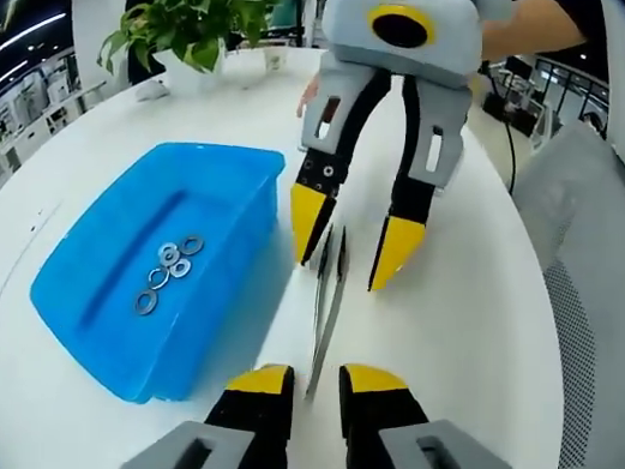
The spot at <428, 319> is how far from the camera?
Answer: The camera is 14.5 cm from the spot at <428, 319>.
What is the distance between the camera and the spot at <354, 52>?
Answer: Estimated at 9.9 cm.
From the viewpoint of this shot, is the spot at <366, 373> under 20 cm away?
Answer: Yes
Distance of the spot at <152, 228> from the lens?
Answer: Depth: 18.3 cm.
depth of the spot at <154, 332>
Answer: I'd say 12.4 cm.
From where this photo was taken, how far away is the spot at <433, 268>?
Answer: It's about 17.4 cm away.
